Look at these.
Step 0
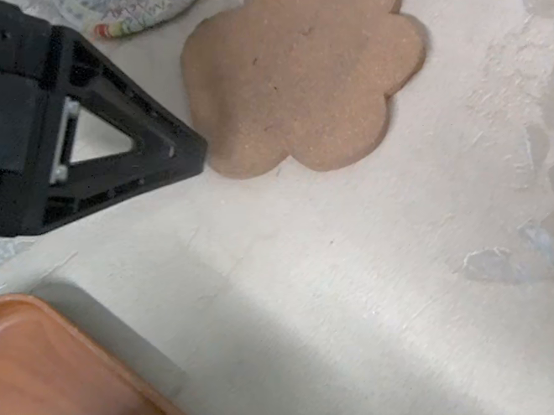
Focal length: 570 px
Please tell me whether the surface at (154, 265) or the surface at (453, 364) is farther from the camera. In terms of distance to the camera, between the surface at (154, 265) and the surface at (453, 364) the larger belongs to the surface at (154, 265).
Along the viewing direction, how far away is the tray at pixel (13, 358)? The tray at pixel (13, 358) has a depth from the camera of 0.300 metres.
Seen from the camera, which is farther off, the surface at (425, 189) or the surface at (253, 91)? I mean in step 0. Comparing the surface at (253, 91) and the surface at (425, 189), the more distant object is the surface at (253, 91).
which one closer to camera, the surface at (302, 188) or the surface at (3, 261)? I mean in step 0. For the surface at (302, 188) versus the surface at (3, 261), closer to the camera is the surface at (302, 188).
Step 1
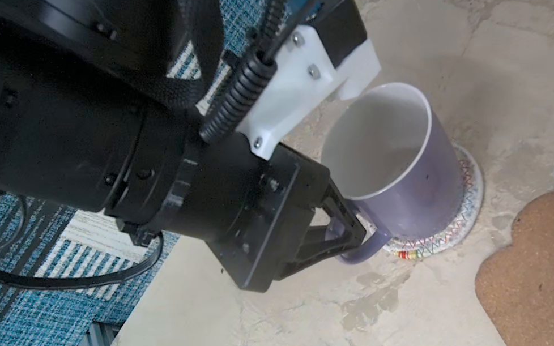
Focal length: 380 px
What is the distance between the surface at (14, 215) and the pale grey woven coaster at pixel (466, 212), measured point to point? A straight line from the surface at (14, 215) to the pale grey woven coaster at pixel (466, 212) would be 0.546 metres long.
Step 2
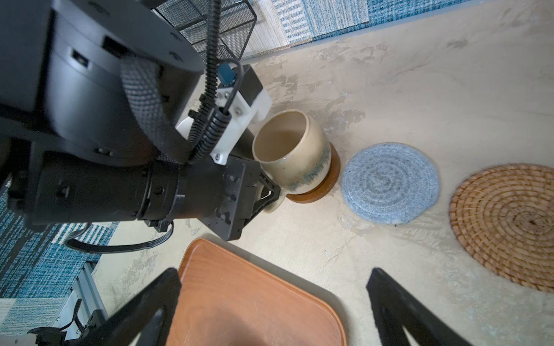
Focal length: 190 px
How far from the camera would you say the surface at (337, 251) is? In this image, the depth of the surface at (337, 251) is roughly 0.253 metres.
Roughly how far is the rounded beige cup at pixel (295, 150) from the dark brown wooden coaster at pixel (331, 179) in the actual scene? The vector from the rounded beige cup at pixel (295, 150) to the dark brown wooden coaster at pixel (331, 179) has a length of 0.096 metres.
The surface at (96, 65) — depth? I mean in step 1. Along the camera's viewing axis, the surface at (96, 65) is 0.150 metres out.
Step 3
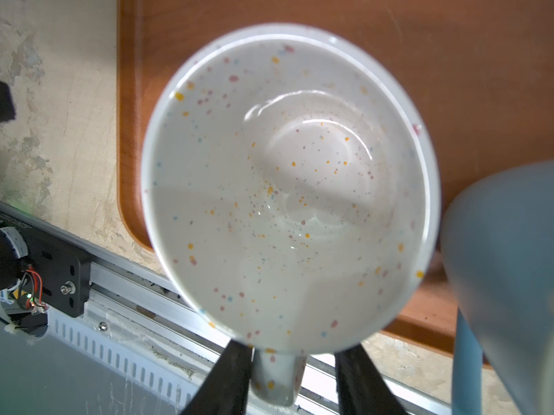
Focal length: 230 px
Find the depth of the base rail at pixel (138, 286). The estimated depth of the base rail at pixel (138, 286) from the camera is 0.237 metres.
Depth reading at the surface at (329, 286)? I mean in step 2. The surface at (329, 286) lies at roughly 0.242 metres from the camera.
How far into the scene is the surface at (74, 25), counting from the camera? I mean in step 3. The image puts the surface at (74, 25) at a depth of 0.202 metres.
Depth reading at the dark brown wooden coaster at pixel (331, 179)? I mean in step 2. The dark brown wooden coaster at pixel (331, 179) lies at roughly 0.287 metres from the camera.
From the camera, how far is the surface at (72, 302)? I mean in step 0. The surface at (72, 302) has a depth from the camera of 0.301 metres.
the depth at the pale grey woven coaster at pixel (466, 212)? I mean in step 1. The pale grey woven coaster at pixel (466, 212) is at a depth of 0.273 metres.
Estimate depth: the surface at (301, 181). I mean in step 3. The distance between the camera and the surface at (301, 181) comes out to 0.131 metres.
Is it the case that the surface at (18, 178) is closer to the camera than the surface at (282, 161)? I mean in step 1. Yes
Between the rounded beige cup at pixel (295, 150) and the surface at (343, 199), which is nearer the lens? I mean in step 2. Of the surface at (343, 199) and the rounded beige cup at pixel (295, 150), nearest the camera position is the rounded beige cup at pixel (295, 150).
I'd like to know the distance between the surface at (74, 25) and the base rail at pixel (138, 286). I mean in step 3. The estimated distance from the base rail at pixel (138, 286) to the surface at (74, 25) is 0.216 metres.
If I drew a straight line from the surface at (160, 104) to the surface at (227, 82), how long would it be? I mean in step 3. Taking depth into account, the surface at (160, 104) and the surface at (227, 82) are 0.021 metres apart.
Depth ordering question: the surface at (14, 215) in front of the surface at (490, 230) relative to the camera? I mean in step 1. No
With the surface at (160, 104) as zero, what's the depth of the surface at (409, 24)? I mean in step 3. Measured from the camera, the surface at (409, 24) sits behind the surface at (160, 104) by 0.056 metres.
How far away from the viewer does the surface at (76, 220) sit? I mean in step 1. Along the camera's viewing axis, the surface at (76, 220) is 0.591 metres out.
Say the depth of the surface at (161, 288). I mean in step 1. The distance from the camera to the surface at (161, 288) is 0.552 metres.
